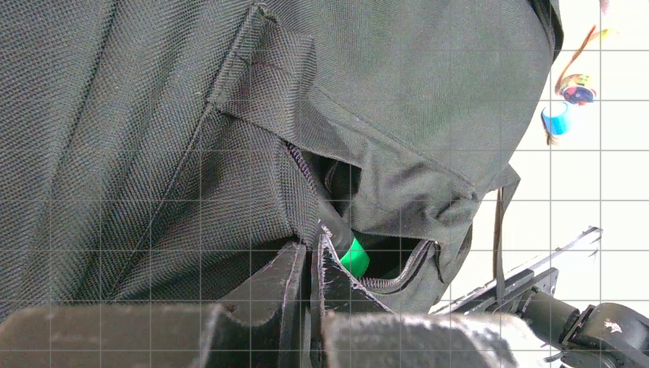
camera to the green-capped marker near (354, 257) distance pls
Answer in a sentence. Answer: From the lens, the green-capped marker near (354, 257) is about 22.5 centimetres away.
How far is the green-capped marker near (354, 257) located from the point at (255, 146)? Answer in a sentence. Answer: The distance from the green-capped marker near (354, 257) to the point at (255, 146) is 11.0 centimetres.
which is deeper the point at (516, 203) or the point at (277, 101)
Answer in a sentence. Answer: Of the point at (516, 203) and the point at (277, 101), the one with the larger depth is the point at (516, 203).
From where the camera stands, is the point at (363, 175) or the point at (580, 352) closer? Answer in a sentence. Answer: Of the two, the point at (363, 175) and the point at (580, 352), the one nearest the camera is the point at (363, 175).
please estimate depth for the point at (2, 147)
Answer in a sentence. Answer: Along the camera's viewing axis, the point at (2, 147) is 11.4 centimetres out.
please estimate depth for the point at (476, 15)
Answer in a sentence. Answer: The camera sees the point at (476, 15) at a depth of 23.0 centimetres.
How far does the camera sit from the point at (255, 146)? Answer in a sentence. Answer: The point at (255, 146) has a depth from the camera of 14.9 centimetres.
